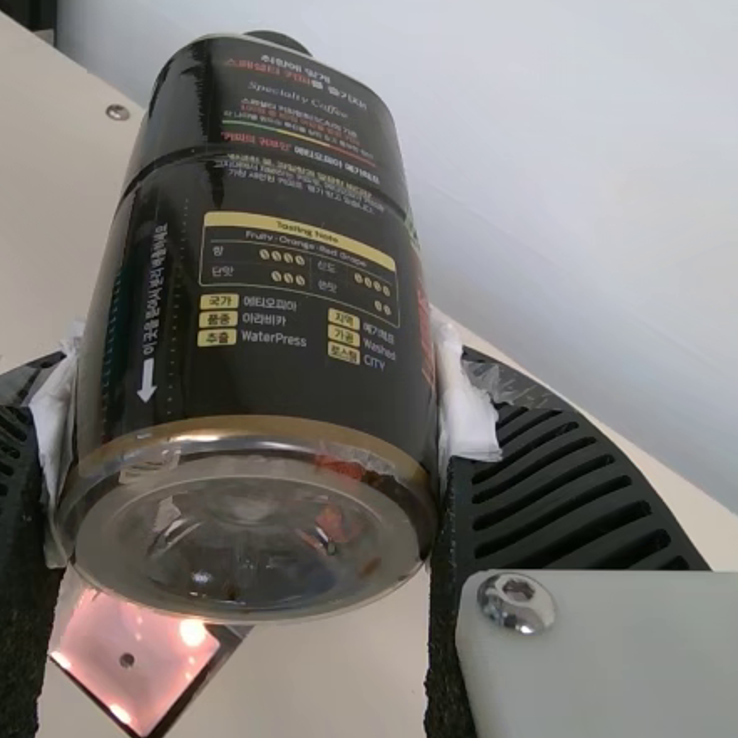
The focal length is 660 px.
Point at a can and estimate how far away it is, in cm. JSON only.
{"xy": [251, 476], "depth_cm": 8.5}
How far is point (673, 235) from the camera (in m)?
0.31
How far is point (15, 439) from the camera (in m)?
0.09
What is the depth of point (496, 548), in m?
0.08
